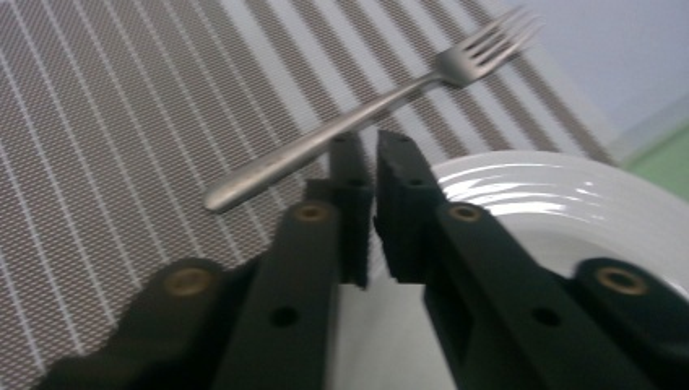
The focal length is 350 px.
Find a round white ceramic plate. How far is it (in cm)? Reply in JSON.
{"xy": [580, 212], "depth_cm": 13.8}
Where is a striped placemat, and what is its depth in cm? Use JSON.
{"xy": [156, 88], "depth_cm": 16.1}
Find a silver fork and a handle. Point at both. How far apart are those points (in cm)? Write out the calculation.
Silver fork: pixel (475, 57), depth ≈ 18.9 cm
Handle: pixel (272, 166), depth ≈ 15.5 cm
Gap across the image ≈ 11.9 cm
Depth gap = 18.9 − 15.5 = 3.4 cm
Straight-line distance = √(gap across the image² + depth gap²) = √(11.9² + 3.4²) = 12.4 cm
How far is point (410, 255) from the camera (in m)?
0.084
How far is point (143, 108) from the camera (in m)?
0.157
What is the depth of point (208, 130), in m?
0.158
